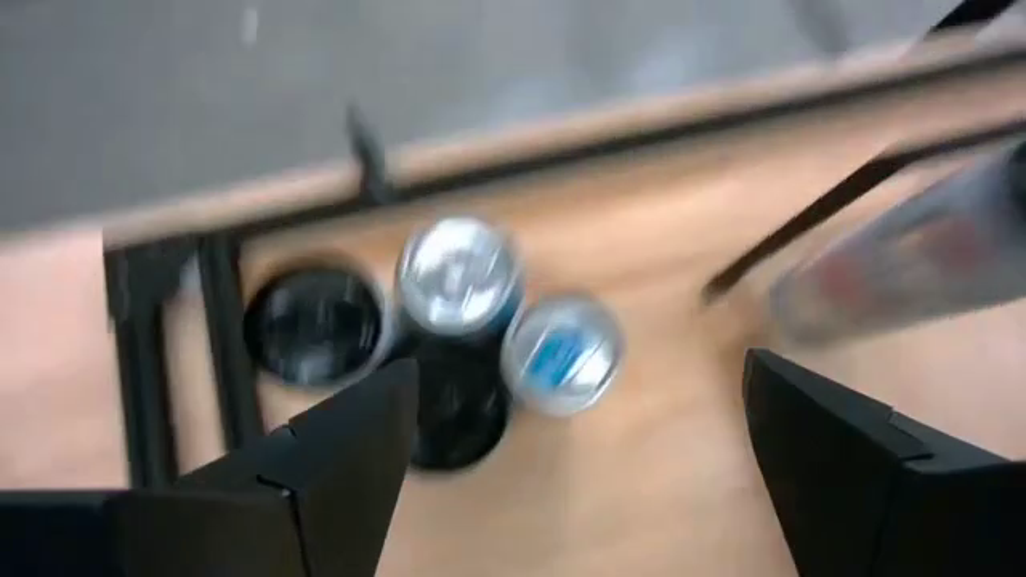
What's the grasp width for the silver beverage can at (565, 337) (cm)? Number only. 5.1
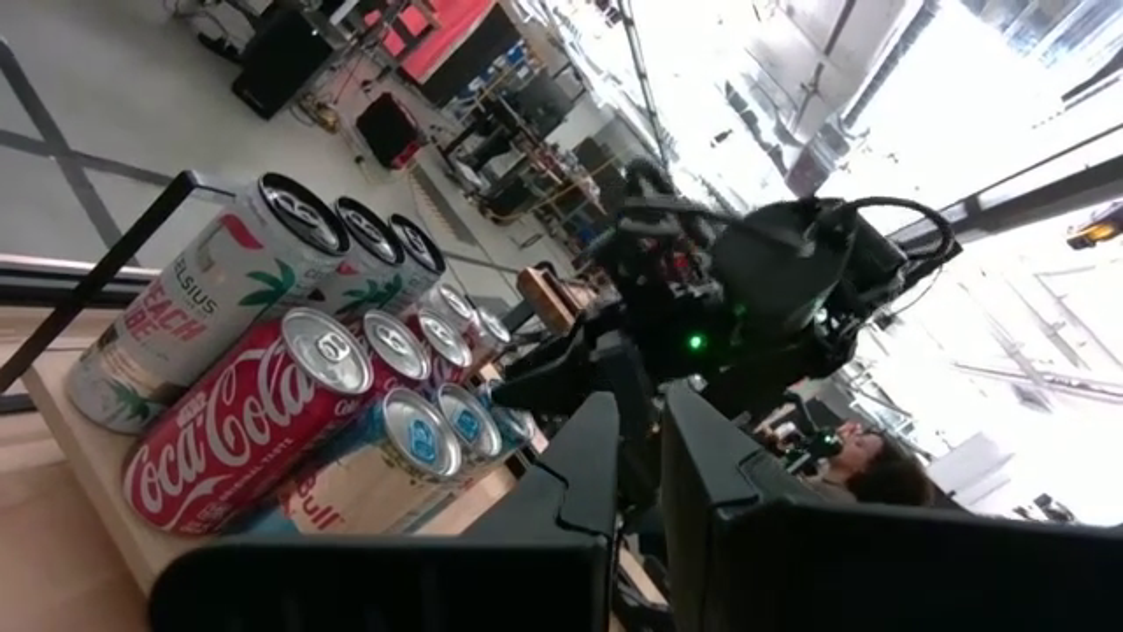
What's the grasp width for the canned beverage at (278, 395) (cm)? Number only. 6.0
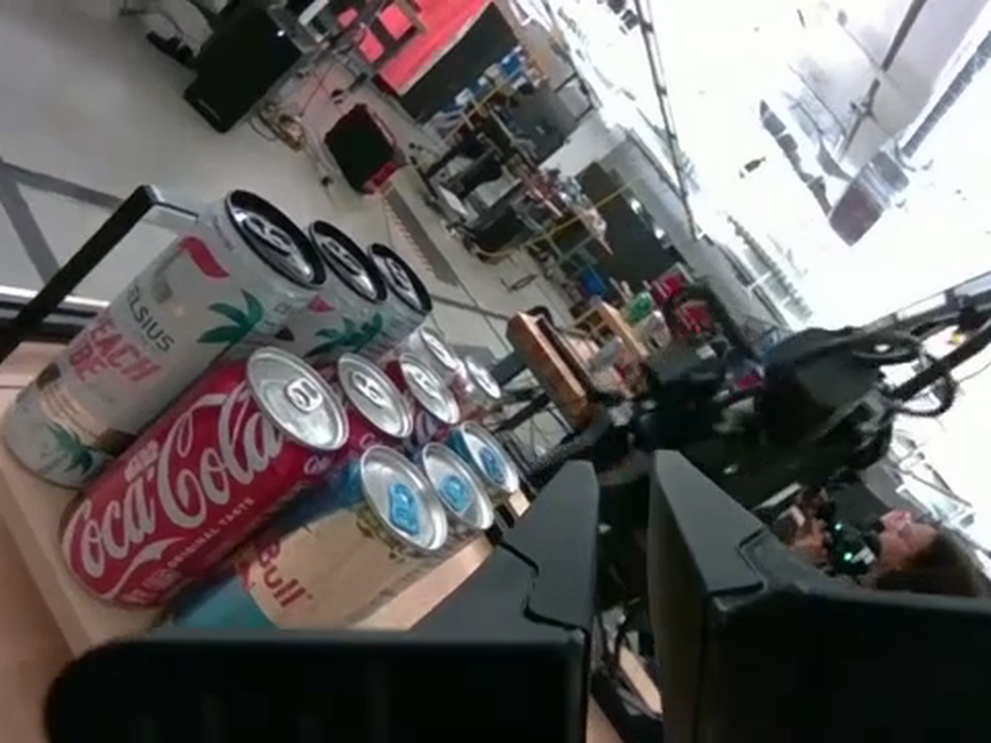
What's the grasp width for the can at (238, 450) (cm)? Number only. 6.2
